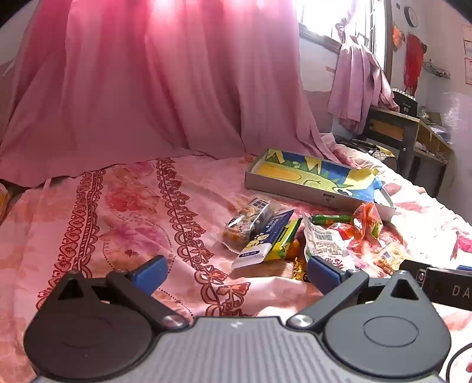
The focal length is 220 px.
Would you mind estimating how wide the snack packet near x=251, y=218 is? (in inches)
About 1.6 inches
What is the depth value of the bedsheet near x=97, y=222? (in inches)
About 11.3 inches
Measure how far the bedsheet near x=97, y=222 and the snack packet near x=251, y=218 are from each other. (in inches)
About 9.5 inches
